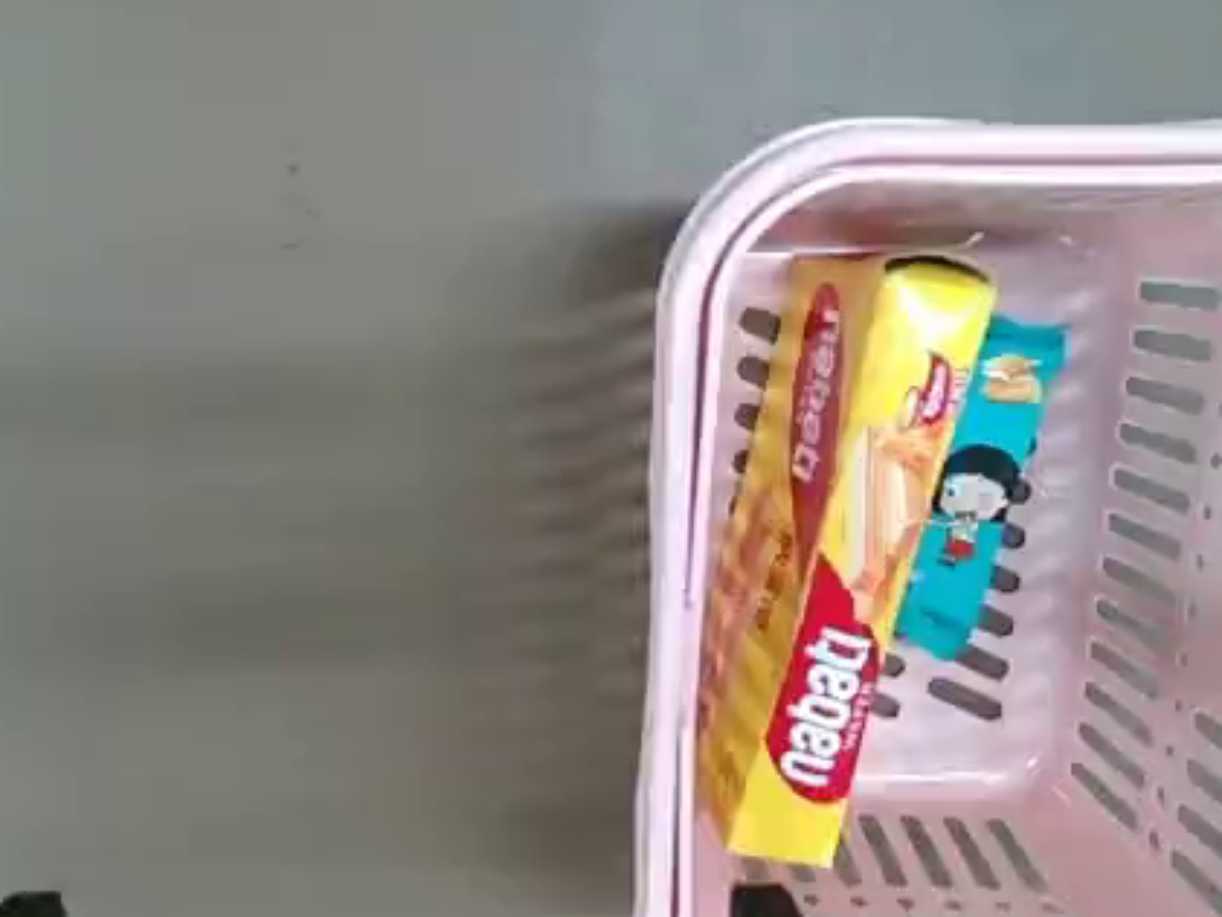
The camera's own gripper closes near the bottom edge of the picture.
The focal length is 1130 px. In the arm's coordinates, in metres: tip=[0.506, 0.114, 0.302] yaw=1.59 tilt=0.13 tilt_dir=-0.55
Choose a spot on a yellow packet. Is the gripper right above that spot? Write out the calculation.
Yellow packet: at (883, 329)
Spot straight below the gripper: (505, 469)
Gap right in the picture: about 0.114 m
Gap up in the picture: about 0.063 m
Picture right, in the arm's axes = (cos(yaw), sin(yaw)) = (cos(1.59), sin(1.59)) = (-0.019, 1.000)
Picture up, in the arm's axes = (-sin(yaw), cos(yaw)) = (-1.000, -0.019)
Move = gap right * picture right + gap up * picture up = 0.114 * (-0.019, 1.000) + 0.063 * (-1.000, -0.019) = (-0.065, 0.113) m
Goal = tip + move = (0.506, 0.114) + (-0.065, 0.113) = (0.441, 0.227) m
Distance to move = sqrt((-0.065)^2 + 0.113^2) = 0.130 m
Lined up (within 0.02 m)? 0.130 >= 0.02, so no
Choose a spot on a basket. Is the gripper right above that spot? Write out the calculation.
Basket: at (1116, 866)
Spot straight below the gripper: (505, 469)
Gap right in the picture: about 0.221 m
Gap up in the picture: about -0.130 m
Picture right, in the arm's axes = (cos(yaw), sin(yaw)) = (cos(1.59), sin(1.59)) = (-0.019, 1.000)
Picture up, in the arm's axes = (-sin(yaw), cos(yaw)) = (-1.000, -0.019)
Move = gap right * picture right + gap up * picture up = 0.221 * (-0.019, 1.000) + (-0.130) * (-1.000, -0.019) = (0.126, 0.223) m
Goal = tip + move = (0.506, 0.114) + (0.126, 0.223) = (0.632, 0.337) m
Distance to move = sqrt(0.126^2 + 0.223^2) = 0.256 m
Lined up (within 0.02 m)? 0.256 >= 0.02, so no
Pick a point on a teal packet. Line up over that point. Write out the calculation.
Teal packet: at (1020, 364)
Spot straight below the gripper: (505, 469)
Gap right in the picture: about 0.181 m
Gap up in the picture: about 0.046 m
Picture right, in the arm's axes = (cos(yaw), sin(yaw)) = (cos(1.59), sin(1.59)) = (-0.019, 1.000)
Picture up, in the arm's axes = (-sin(yaw), cos(yaw)) = (-1.000, -0.019)
Move = gap right * picture right + gap up * picture up = 0.181 * (-0.019, 1.000) + 0.046 * (-1.000, -0.019) = (-0.049, 0.180) m
Goal = tip + move = (0.506, 0.114) + (-0.049, 0.180) = (0.457, 0.294) m
Distance to move = sqrt((-0.049)^2 + 0.180^2) = 0.187 m
Already lined up (within 0.02 m)? 0.187 >= 0.02, so no
